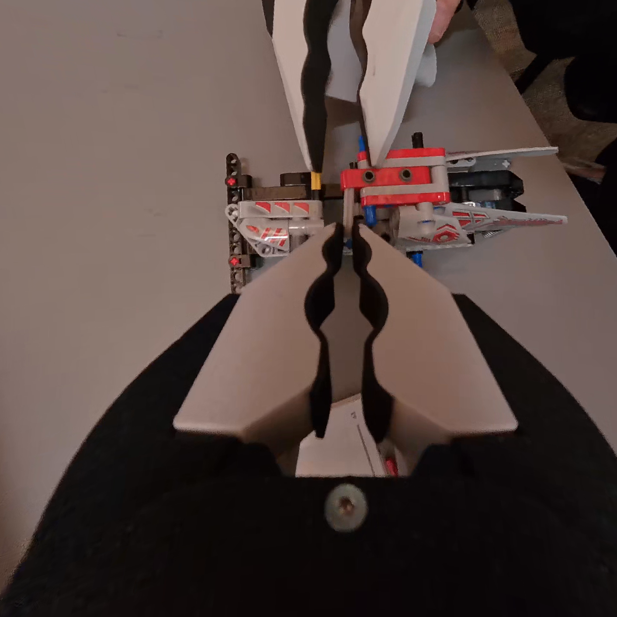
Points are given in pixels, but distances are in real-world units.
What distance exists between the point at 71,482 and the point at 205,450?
20 millimetres

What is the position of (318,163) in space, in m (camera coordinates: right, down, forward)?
(0.005, -0.068, 0.157)

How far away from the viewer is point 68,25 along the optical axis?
0.792ft

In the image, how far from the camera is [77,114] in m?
0.237

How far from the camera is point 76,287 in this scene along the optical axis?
230mm

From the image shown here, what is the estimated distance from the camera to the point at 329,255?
0.118 meters

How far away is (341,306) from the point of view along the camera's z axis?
0.230 m

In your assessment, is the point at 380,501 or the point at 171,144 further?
the point at 171,144

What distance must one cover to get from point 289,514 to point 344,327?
0.584 ft

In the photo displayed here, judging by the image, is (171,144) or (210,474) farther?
(171,144)

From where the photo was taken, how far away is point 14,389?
8.87 inches

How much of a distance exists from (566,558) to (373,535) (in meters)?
0.025

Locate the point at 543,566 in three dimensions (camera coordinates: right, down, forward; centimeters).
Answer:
(3.0, 3.2, 4.6)

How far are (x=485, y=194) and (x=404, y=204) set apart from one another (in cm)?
6.3

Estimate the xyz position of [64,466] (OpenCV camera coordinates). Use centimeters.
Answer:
(-13.0, 8.3, 22.3)

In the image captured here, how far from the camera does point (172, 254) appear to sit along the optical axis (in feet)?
0.760

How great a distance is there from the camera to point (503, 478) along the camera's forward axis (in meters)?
0.058

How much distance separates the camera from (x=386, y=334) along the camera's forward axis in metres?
0.084

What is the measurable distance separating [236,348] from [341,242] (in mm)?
69

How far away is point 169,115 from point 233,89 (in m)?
0.047

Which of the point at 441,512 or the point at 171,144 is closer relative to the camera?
the point at 441,512
